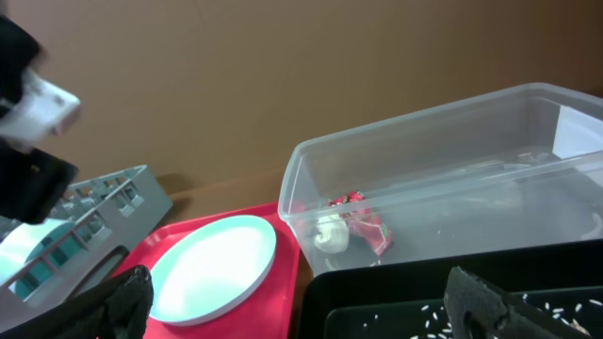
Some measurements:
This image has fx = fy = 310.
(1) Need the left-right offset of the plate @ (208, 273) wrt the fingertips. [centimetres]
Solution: left by 12.2
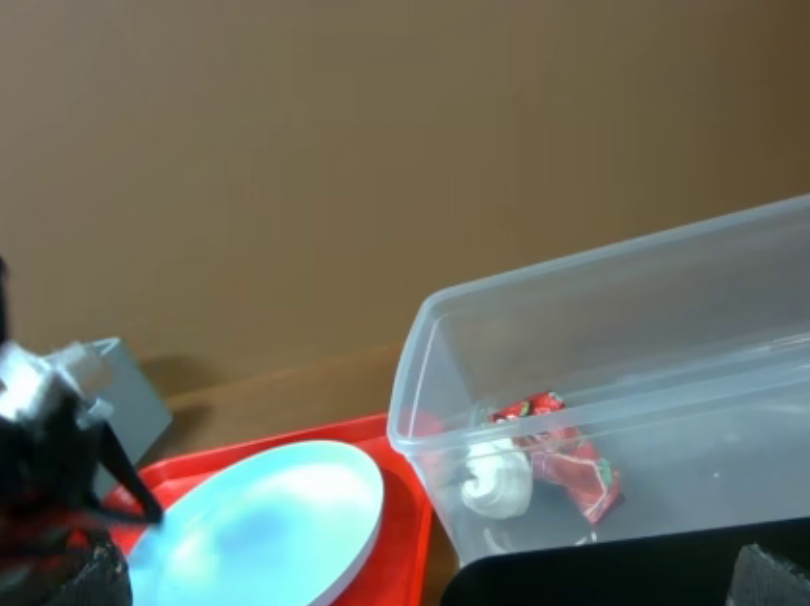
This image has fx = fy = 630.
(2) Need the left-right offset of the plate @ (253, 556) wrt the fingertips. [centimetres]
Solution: left by 11.7
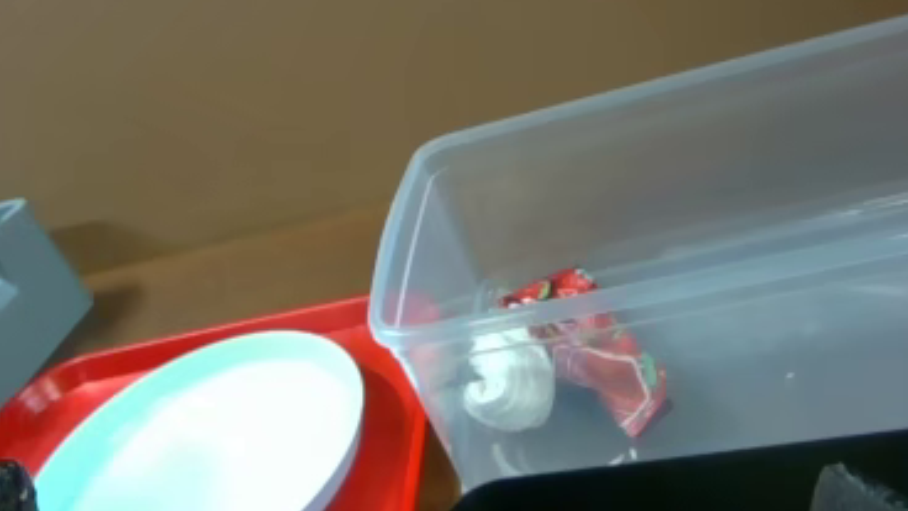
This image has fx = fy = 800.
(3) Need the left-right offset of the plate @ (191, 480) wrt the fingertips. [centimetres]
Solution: left by 12.0
